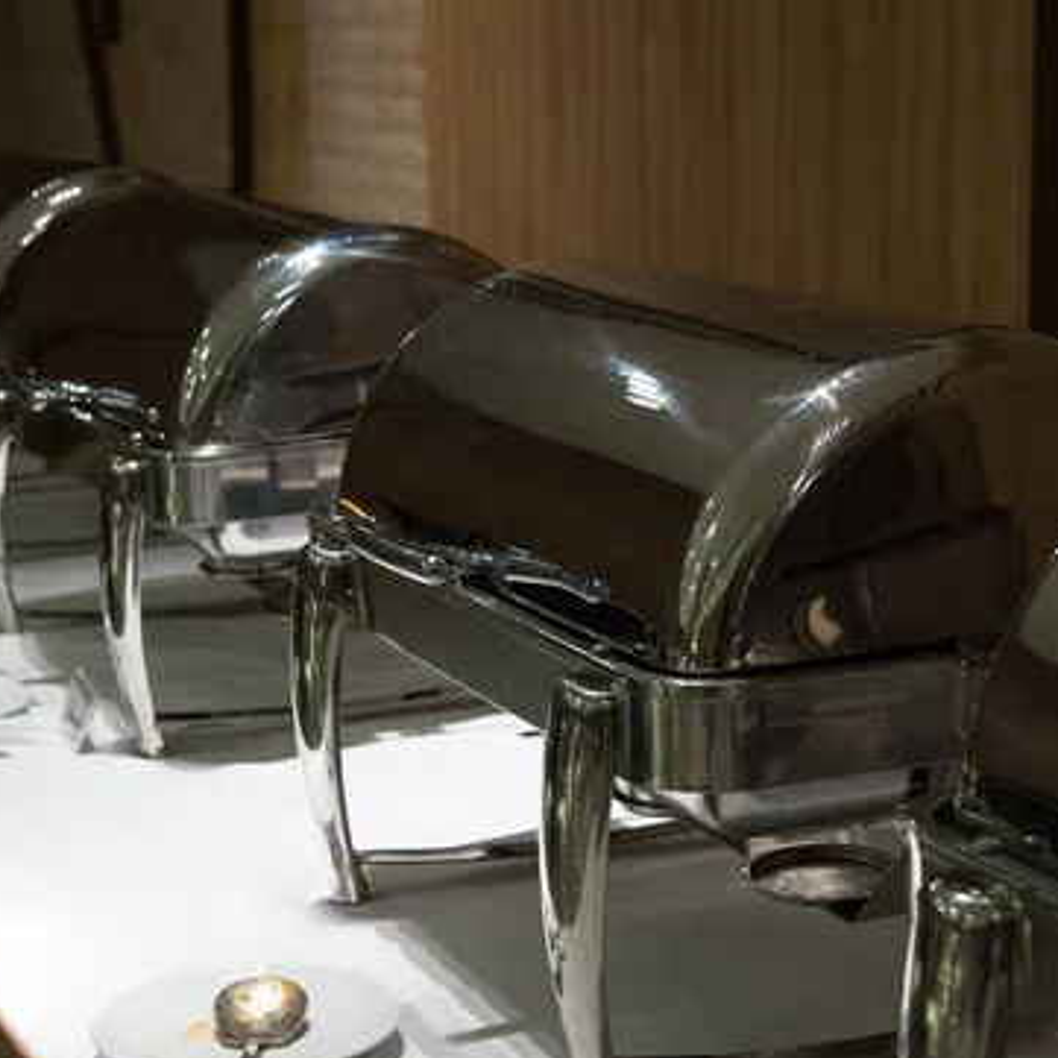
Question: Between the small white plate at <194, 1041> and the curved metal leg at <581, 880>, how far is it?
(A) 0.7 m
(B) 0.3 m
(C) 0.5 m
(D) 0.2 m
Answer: (B) 0.3 m

